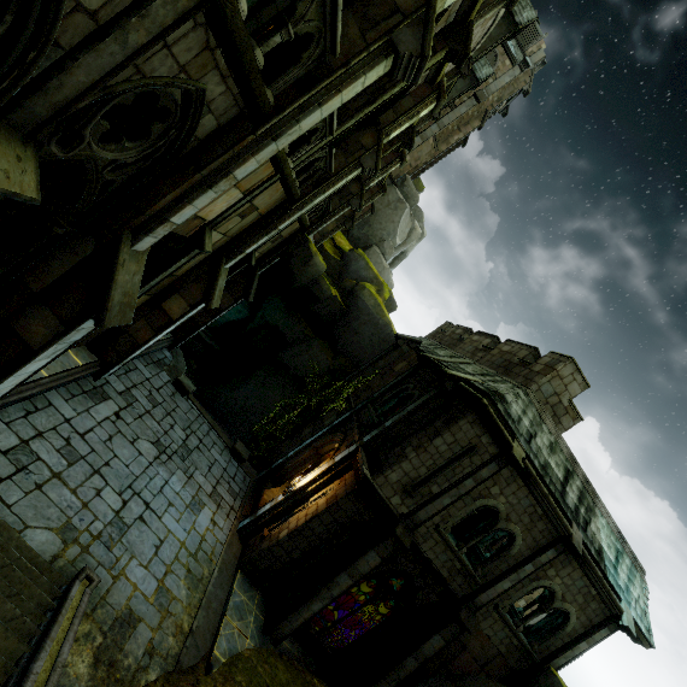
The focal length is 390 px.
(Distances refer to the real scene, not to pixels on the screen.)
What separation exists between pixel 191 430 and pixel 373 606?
44.0 ft

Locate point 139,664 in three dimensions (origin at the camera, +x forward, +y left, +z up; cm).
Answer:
(815, 436, -688)

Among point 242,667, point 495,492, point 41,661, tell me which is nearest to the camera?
point 41,661

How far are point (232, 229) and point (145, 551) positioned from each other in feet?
29.8

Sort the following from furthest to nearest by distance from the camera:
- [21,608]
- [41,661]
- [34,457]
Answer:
[34,457] → [21,608] → [41,661]

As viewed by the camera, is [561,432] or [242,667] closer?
[242,667]

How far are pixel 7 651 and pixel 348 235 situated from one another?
91.6 ft

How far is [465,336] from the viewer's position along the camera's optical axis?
22.7 meters

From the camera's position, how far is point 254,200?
34.2ft

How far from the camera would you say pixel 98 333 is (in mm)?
12287

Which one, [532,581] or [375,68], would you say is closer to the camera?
[375,68]

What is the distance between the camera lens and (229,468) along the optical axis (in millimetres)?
16597

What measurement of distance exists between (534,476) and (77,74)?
13348mm

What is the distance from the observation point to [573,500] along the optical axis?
12825 millimetres

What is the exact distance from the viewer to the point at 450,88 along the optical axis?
25.9m

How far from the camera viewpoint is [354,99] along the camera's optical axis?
30.7ft

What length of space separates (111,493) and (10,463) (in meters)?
2.52

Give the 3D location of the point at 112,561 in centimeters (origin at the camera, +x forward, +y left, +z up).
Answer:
(921, 548, -520)

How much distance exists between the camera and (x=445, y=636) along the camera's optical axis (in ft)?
39.7

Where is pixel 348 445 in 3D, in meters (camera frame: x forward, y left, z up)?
(14.76, -0.23, -3.96)

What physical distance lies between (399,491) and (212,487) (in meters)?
7.27

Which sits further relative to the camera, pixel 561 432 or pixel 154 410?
pixel 154 410

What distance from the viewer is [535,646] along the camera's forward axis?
12.9 metres
